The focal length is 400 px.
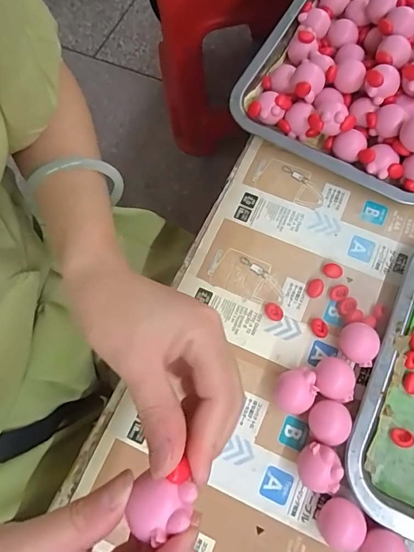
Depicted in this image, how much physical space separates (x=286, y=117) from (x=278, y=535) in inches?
12.83

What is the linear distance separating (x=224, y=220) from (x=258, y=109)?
10.4 centimetres

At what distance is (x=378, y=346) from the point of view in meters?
0.287

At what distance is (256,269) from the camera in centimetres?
33.7

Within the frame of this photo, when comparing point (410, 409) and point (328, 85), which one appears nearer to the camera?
point (410, 409)

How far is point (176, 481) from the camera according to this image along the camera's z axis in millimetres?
182

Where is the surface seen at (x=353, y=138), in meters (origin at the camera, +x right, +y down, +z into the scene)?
(0.128, -0.120, 0.332)

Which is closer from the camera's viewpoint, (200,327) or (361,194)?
(200,327)

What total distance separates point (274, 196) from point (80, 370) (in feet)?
0.752

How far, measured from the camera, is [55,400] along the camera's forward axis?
37.7 cm

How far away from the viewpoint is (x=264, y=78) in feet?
1.193

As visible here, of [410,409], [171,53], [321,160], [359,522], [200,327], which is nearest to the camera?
[200,327]

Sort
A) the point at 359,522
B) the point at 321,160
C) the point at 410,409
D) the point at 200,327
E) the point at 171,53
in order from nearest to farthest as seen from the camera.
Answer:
the point at 200,327
the point at 359,522
the point at 410,409
the point at 321,160
the point at 171,53

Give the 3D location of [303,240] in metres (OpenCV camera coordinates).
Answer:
(0.084, -0.032, 0.340)

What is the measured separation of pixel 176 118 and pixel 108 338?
1.094 meters

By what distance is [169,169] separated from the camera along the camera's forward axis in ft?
4.118

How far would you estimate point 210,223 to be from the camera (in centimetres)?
35.4

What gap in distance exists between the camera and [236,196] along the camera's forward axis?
0.358 metres

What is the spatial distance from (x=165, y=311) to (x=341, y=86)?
0.894 feet

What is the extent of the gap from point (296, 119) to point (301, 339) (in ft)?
0.628

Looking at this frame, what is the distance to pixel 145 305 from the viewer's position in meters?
0.204

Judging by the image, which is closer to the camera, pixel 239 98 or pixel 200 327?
pixel 200 327

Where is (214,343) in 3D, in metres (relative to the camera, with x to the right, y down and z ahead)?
(0.004, 0.031, 0.195)
